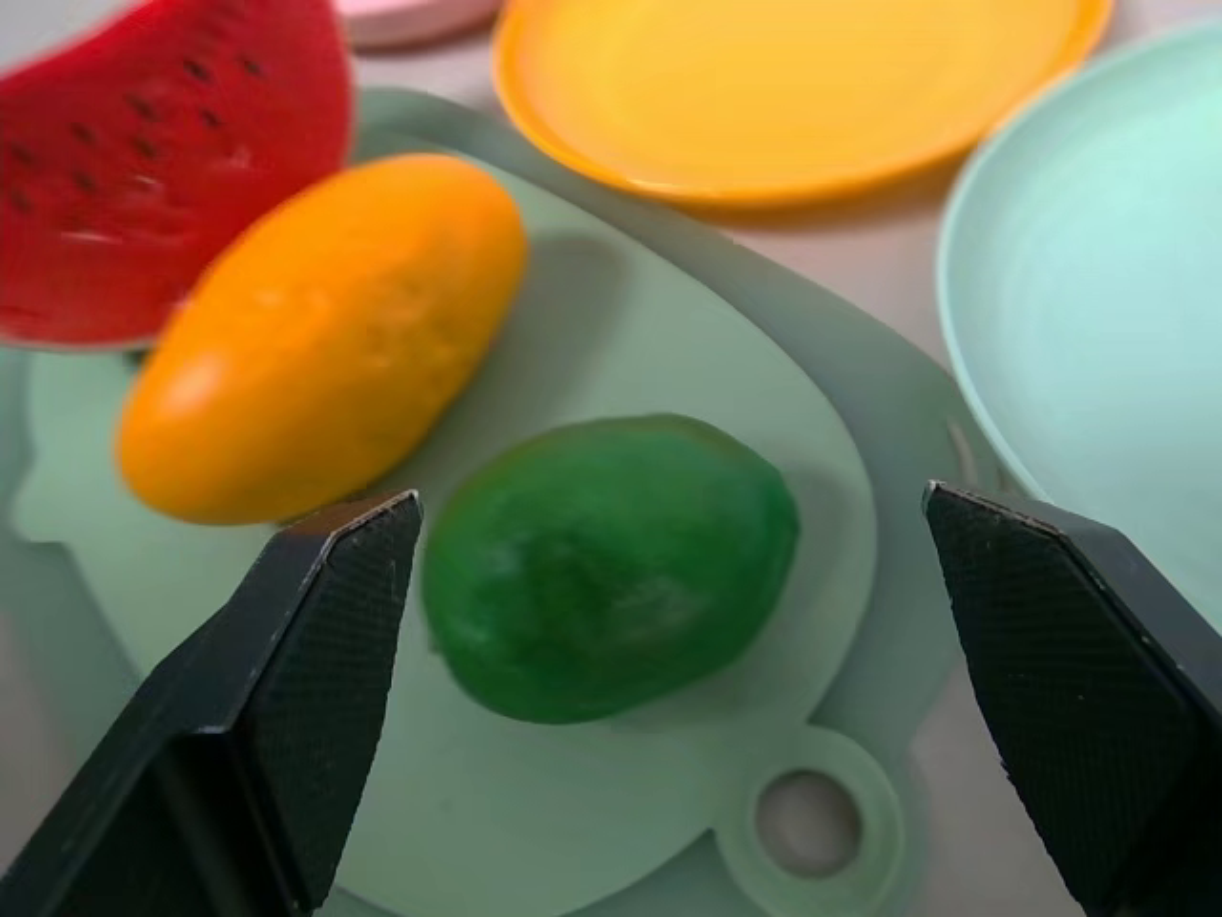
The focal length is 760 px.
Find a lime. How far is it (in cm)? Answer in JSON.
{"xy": [606, 568], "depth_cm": 12.1}
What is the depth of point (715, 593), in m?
0.124
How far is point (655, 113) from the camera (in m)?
0.246
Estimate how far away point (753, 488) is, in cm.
13.2
